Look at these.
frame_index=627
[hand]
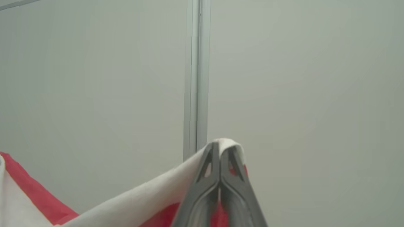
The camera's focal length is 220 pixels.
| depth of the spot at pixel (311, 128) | 511 mm |
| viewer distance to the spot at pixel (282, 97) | 546 mm |
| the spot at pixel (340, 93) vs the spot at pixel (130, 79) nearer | the spot at pixel (340, 93) |
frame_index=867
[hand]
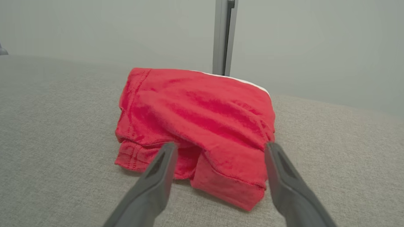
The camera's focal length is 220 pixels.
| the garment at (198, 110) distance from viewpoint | 214 mm |
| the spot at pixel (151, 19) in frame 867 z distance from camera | 767 mm |
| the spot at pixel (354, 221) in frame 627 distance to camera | 452 mm |
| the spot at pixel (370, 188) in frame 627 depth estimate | 450 mm |
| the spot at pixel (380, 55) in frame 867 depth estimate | 600 mm |
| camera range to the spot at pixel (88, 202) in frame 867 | 185 mm |
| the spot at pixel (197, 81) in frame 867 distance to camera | 268 mm |
